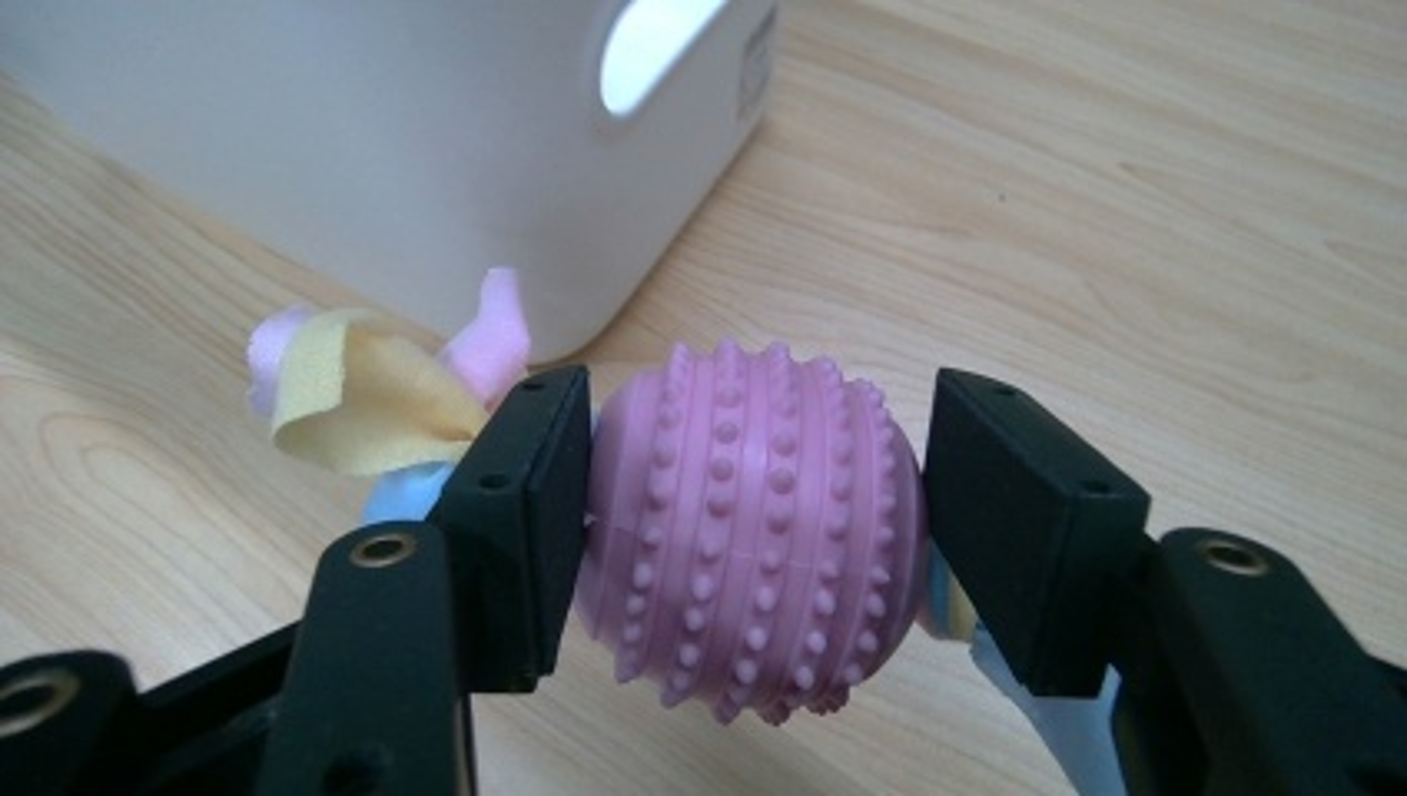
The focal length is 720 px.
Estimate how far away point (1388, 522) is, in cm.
22.0
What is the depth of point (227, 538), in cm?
21.9
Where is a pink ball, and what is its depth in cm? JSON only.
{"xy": [748, 582], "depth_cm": 9.3}
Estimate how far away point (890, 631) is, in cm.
9.9
